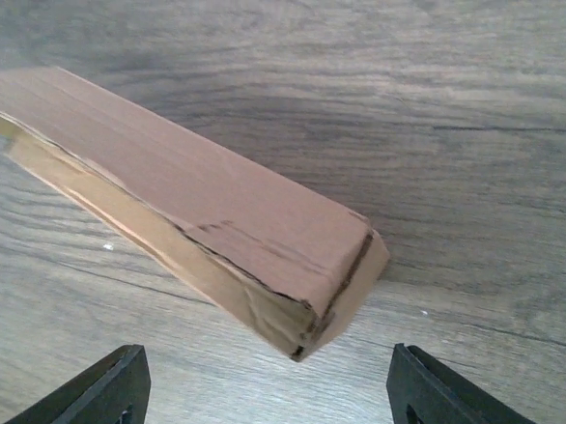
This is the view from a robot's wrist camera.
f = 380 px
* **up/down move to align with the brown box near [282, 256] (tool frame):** 2cm up
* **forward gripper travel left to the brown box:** 2cm
